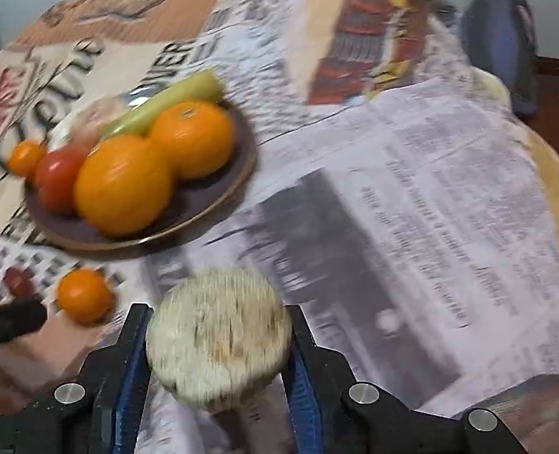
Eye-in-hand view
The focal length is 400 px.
please estimate depth for the spot at (115,74)
Report lengths in cm. Round it.

44 cm.

How far off is the spot at (396,129) from whoever took this picture, in cm? Round it.

31 cm.

Give me the depth of the spot at (6,430). Report lengths in cm. Round it.

6 cm.

how about the spot at (436,175), is it farther than 40 cm from the camera
Yes or no?

No.

Identify whichever of the spot at (447,0) and the spot at (415,431) lies farther from the camera.

The spot at (447,0).

What's the camera depth reading for the spot at (546,88), in cm? Round it.

134 cm.

Measure how far the spot at (6,430) and the spot at (436,175) are from each other. Report lengths in cm. Round it.

29 cm.

